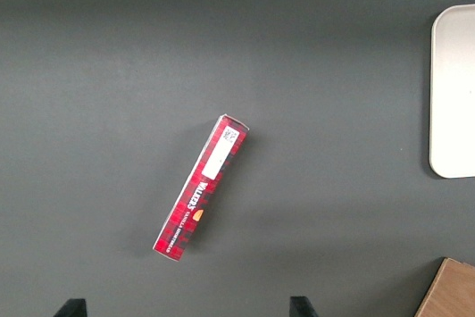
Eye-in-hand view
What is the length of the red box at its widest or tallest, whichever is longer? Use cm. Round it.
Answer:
22 cm
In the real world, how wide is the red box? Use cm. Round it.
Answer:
4 cm
